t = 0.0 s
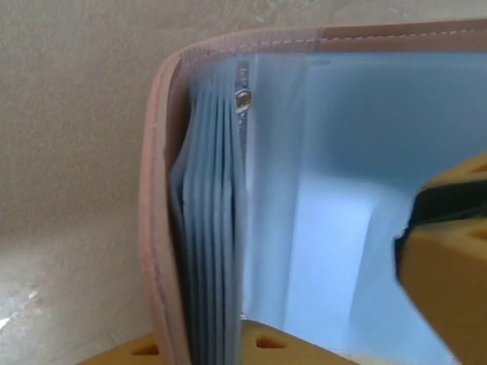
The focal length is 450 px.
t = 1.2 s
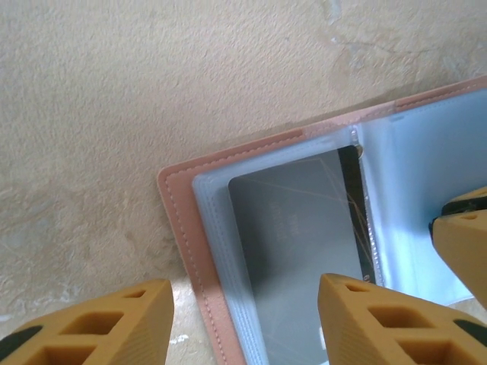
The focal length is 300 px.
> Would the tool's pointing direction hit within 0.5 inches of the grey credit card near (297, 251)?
No.
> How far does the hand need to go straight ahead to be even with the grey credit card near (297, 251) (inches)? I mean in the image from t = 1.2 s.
1.1 inches.
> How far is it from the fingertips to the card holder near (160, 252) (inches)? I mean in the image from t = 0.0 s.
1.7 inches.
